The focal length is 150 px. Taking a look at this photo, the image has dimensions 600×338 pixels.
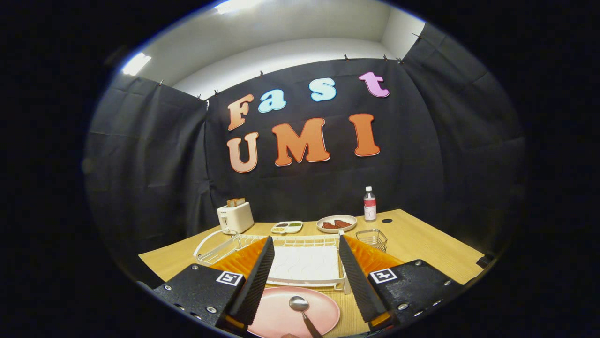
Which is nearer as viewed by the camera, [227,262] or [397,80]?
[227,262]

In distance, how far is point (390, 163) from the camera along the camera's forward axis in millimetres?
805

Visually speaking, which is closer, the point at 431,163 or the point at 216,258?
the point at 216,258

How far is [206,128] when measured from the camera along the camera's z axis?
106.7cm

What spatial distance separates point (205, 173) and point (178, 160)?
0.856ft

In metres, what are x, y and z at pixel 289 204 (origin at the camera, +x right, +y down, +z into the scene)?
(-0.091, 0.208, 0.923)

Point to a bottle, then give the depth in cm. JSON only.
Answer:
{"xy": [370, 204], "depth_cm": 65.7}

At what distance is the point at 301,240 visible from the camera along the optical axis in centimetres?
54.6

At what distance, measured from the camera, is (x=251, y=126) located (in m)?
0.984

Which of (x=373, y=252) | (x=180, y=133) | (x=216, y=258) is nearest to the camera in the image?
(x=373, y=252)

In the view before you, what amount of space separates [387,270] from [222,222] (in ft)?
2.400

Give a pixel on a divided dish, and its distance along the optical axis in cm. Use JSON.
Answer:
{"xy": [287, 227], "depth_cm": 70.8}

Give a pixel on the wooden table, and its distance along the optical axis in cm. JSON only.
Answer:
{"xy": [422, 244], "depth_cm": 33.3}

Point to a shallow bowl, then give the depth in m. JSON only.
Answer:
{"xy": [336, 223], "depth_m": 0.684}

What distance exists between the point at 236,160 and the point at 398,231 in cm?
106.1

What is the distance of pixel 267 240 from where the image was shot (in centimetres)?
13.5

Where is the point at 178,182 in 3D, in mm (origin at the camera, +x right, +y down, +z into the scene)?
(-861, 56, 788)

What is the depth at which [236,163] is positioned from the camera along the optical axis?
1.003 m

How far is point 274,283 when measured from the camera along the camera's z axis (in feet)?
0.899

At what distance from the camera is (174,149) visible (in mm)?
775

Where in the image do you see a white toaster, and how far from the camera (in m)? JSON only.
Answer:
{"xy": [235, 217], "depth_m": 0.643}

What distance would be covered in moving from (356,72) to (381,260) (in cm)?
124.0
